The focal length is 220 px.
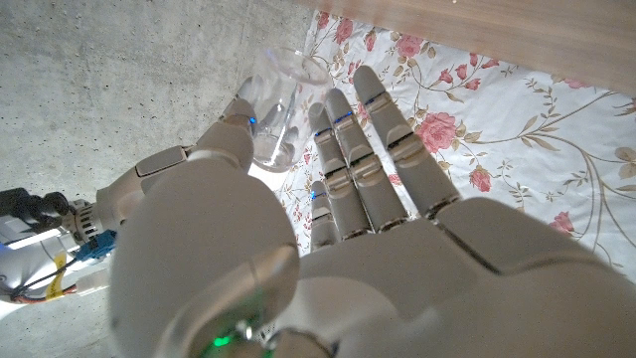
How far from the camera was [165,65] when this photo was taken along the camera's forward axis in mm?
593

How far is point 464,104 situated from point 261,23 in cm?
60.4

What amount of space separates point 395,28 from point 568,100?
32.1 centimetres

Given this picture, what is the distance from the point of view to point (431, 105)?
47.2cm

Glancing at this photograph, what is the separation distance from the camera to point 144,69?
0.571m

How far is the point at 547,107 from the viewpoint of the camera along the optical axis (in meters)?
0.350

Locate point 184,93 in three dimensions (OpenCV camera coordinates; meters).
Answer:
(-0.384, -0.248, 0.658)

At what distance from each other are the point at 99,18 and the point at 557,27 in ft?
2.514

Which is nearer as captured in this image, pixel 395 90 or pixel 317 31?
pixel 395 90

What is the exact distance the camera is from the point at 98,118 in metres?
0.567

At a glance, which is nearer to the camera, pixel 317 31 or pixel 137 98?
pixel 137 98

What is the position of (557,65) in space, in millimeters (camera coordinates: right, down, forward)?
(326, -146, 295)

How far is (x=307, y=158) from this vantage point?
797 millimetres

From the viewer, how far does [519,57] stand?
32.6 cm

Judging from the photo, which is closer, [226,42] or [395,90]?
[395,90]

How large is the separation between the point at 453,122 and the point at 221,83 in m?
0.657

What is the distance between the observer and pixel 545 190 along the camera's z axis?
36.5 cm
